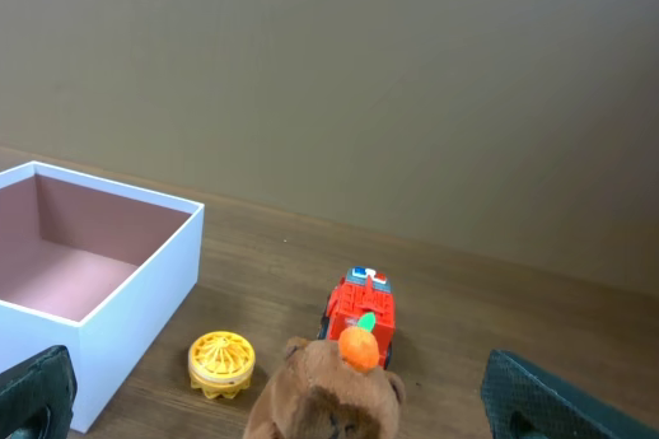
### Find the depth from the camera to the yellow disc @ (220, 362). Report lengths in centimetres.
31 centimetres

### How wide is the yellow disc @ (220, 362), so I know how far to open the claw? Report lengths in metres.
0.05 metres

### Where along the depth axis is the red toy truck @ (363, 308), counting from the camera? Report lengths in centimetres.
33 centimetres

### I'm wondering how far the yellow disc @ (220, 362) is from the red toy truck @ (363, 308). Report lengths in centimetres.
12 centimetres

